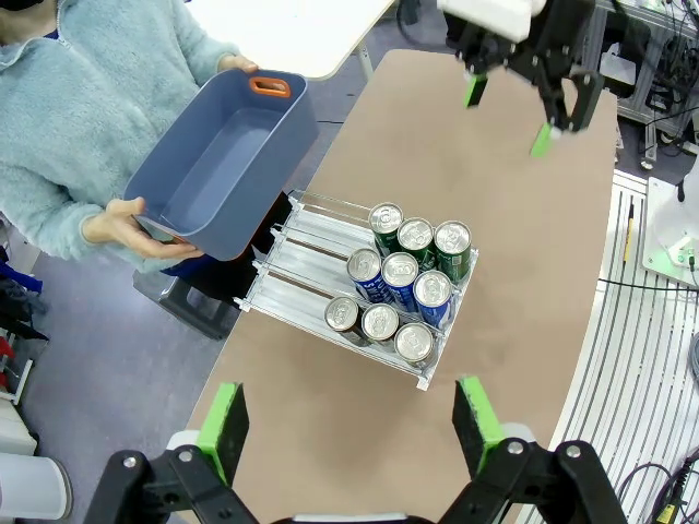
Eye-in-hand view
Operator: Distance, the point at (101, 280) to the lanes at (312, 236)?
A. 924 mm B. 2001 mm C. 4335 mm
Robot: B.
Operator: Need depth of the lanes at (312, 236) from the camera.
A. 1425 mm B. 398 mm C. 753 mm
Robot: C.
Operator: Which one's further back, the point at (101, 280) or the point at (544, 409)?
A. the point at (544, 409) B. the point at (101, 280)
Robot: B.
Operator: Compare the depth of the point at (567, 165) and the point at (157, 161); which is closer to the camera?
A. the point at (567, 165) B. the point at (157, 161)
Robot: B.
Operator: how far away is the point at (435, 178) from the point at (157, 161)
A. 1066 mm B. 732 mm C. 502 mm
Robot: C.
